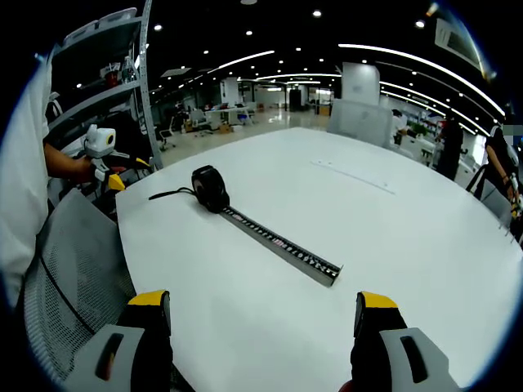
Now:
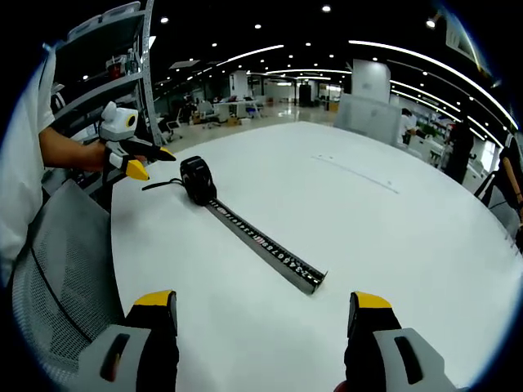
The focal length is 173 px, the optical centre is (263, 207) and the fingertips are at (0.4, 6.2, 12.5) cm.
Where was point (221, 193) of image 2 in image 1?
[231, 200]
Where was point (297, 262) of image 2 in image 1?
[316, 259]
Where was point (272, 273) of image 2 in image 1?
[292, 271]
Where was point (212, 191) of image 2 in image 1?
[225, 199]
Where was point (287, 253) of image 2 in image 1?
[305, 252]
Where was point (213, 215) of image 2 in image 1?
[229, 221]
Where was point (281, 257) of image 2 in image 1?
[301, 256]
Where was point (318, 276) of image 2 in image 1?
[336, 270]
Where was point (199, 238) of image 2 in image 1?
[219, 244]
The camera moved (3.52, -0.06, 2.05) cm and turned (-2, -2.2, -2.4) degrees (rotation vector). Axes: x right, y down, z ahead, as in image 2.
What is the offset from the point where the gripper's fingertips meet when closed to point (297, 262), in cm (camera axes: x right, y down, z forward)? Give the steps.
In image 1: (316, 259)
Lens distortion: small
Without the rotation = (316, 259) rotated by (2, 2.2, 2.4) degrees = (321, 255)
Shift in x = 321 − 297 = 24 px
Pixels from centre = 321 − 263 = 58 px
Depth = (focal length × move right − pixels from centre × move ahead) / shift = (173 × 3.52 − 58 × 2.05) / 24 = (608.96 − 118.9) / 24 = 490.06 / 24 = 20.4 cm
Right of the camera ≈ 4.2 cm
Down from the camera ≈ 6.8 cm
From the fingertips = (right, down, depth) − fingertips = (4.2, 6.8, 20.4) − (0.4, 6.2, 12.5) = (3.8, 0.6, 7.9) cm
If I closed now, would that point be between the fingertips? no
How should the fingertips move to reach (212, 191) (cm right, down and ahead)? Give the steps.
In image 1: (225, 199)
Lens distortion: too large to triangulate
Depth by eye ≈ 32.0 cm
Right of the camera ≈ -9.9 cm
Down from the camera ≈ -3.0 cm
From the fingertips = (right, down, depth) − fingertips = (-9.9, -3.0, 32.0) − (0.4, 6.2, 12.5) = (-10.3, -9.2, 19.5) cm
If I closed now, would that point be between the fingertips? no
